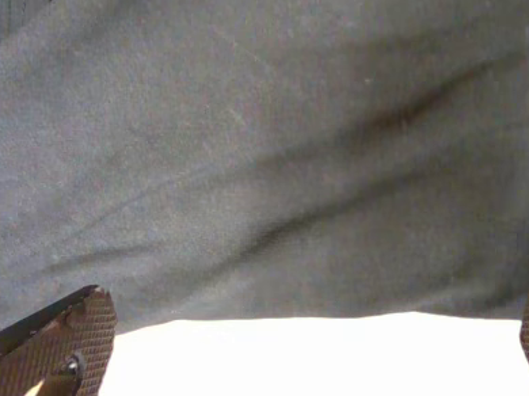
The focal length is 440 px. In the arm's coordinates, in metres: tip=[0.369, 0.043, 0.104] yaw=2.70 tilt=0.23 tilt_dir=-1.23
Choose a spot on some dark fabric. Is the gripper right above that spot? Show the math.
Dark fabric: at (308, 122)
Where the gripper would land: (358, 162)
Offset right in the picture: about -0.023 m
Offset up in the picture: about 0.017 m
Picture right, in the arm's axes = (cos(yaw), sin(yaw)) = (cos(2.70), sin(2.70)) = (-0.904, 0.427)
Picture up, in the arm's axes = (-sin(yaw), cos(yaw)) = (-0.427, -0.904)
Move = offset right * picture right + offset up * picture up = -0.023 * (-0.904, 0.427) + 0.017 * (-0.427, -0.904) = (0.014, -0.025) m
Target = tip + move = (0.369, 0.043) + (0.014, -0.025) = (0.383, 0.018) m
Distance to move = sqrt(0.014^2 + (-0.025)^2) = 0.029 m
Lined up (within 0.02 m)? 0.029 >= 0.02, so no
